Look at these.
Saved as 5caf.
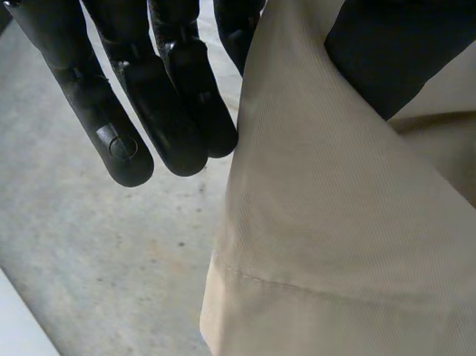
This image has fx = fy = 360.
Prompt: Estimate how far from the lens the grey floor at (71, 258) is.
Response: ~27.5 in

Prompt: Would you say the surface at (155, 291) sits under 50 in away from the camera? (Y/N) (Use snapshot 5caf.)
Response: Y

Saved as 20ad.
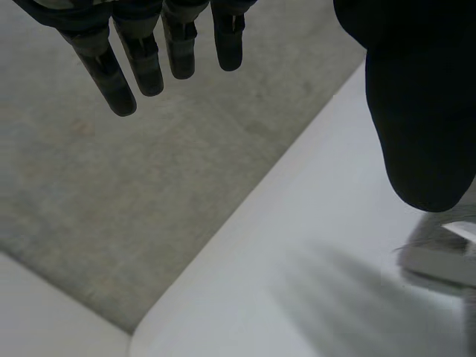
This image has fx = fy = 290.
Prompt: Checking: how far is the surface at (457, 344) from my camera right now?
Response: ~7.6 in

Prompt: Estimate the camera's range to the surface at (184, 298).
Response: ~23.5 in

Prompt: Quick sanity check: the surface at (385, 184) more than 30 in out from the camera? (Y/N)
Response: N

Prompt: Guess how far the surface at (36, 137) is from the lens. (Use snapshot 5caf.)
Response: ~34.1 in

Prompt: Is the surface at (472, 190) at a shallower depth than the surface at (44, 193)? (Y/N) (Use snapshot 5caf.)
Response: Y

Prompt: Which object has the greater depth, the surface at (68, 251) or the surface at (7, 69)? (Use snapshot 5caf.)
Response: the surface at (7, 69)

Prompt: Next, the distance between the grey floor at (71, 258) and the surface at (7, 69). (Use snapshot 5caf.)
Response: ~27.0 in

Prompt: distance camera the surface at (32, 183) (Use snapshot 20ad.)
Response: ~25.2 in

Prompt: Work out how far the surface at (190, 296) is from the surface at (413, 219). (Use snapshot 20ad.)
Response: ~17.4 in

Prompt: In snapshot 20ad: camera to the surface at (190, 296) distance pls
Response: ~22.8 in

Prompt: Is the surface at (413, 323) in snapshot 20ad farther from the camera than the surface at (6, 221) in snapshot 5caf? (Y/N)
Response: N

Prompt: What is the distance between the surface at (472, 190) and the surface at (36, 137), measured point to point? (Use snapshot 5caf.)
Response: ~35.7 in

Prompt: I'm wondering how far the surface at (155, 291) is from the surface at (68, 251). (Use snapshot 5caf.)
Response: ~9.1 in

